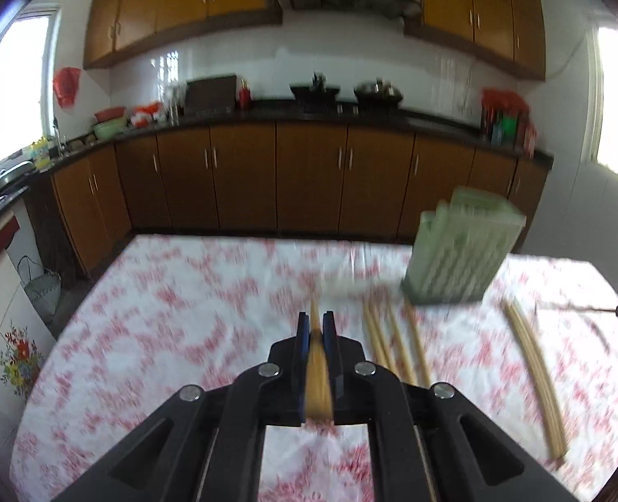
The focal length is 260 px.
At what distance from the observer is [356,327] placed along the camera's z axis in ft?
0.91

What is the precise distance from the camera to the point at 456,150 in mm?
1222

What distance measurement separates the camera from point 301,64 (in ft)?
4.78

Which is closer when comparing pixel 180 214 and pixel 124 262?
pixel 124 262

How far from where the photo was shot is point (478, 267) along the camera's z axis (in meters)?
0.27

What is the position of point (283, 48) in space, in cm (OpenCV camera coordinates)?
(-19.2, -144.1, 139.0)

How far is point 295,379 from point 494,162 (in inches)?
68.69

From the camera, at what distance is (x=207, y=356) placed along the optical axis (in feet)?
0.77

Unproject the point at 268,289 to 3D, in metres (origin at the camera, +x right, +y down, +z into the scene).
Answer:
(-0.052, 0.050, 0.324)

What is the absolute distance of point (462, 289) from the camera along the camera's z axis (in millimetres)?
290

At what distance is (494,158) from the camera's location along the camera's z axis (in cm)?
120.6

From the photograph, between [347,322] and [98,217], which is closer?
[347,322]

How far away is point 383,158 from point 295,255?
112.4 centimetres

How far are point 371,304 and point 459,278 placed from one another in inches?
4.64

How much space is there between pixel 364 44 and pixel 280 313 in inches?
75.44

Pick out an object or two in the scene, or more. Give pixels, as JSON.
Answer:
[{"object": "pale wooden chopstick", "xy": [317, 381]}]

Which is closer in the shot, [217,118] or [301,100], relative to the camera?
[217,118]
